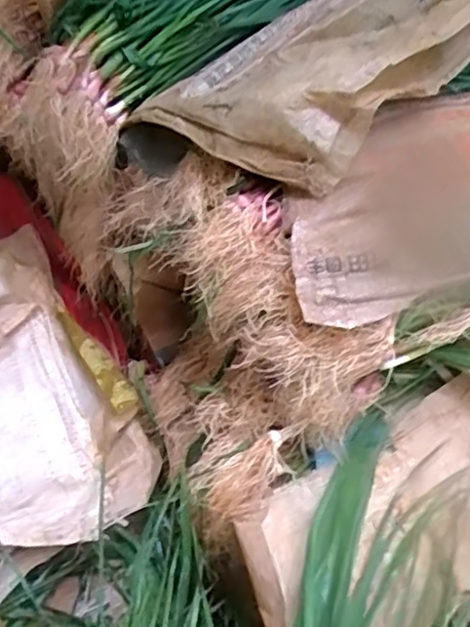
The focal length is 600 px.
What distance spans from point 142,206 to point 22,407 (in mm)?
313

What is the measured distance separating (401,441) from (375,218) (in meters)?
0.243

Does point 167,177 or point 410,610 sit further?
point 167,177

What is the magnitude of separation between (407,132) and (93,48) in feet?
1.300

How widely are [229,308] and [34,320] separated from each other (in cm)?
36.2

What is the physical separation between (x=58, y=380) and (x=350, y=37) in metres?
0.591

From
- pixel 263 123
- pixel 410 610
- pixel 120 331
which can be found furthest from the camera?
pixel 120 331

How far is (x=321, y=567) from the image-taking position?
0.562 metres

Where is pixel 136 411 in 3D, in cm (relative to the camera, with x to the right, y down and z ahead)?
(-13.2, 12.9, 81.0)

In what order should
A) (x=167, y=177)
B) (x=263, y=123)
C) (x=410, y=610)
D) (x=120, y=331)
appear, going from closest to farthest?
(x=410, y=610)
(x=263, y=123)
(x=167, y=177)
(x=120, y=331)

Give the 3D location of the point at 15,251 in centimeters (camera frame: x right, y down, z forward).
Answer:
(-37.7, -10.7, 101.7)

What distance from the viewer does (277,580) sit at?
565 mm

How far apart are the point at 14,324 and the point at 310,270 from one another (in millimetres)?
490

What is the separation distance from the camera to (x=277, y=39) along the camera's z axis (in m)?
0.722

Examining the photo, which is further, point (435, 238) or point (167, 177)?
point (167, 177)

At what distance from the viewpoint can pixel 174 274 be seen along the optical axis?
28.88 inches

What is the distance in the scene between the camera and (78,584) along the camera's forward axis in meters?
0.749

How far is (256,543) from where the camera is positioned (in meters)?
0.586

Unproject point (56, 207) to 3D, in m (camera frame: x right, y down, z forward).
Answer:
(-0.276, -0.163, 0.909)

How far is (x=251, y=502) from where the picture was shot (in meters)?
0.610

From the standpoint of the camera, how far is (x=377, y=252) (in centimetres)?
58.2

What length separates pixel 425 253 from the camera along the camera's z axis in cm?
59.4

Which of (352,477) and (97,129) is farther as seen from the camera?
(97,129)
